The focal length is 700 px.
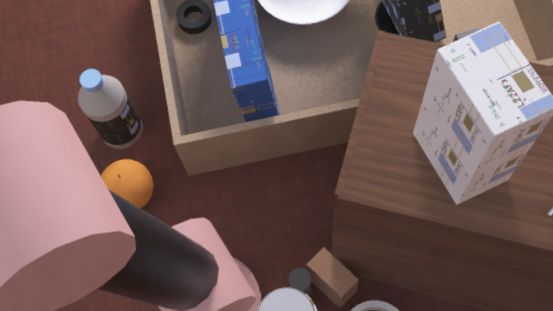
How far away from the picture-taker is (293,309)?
2.857 feet

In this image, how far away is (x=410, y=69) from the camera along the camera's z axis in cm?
79.5

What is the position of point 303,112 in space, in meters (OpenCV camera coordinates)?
(0.038, -0.061, 1.000)

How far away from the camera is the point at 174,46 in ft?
3.915

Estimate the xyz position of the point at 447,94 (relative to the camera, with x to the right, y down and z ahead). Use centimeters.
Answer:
(15.2, -5.4, 62.7)

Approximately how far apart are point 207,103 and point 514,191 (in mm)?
563

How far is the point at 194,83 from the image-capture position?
1.163m

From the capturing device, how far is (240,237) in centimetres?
105.8

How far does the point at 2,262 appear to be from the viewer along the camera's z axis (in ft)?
1.464

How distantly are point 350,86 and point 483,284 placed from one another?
1.320 feet

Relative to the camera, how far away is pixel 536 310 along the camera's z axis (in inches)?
36.48

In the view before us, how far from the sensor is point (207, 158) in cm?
105.6

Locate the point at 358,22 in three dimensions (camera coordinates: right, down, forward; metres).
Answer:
(0.139, -0.224, 1.190)

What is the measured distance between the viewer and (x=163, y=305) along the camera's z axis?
2.467 feet
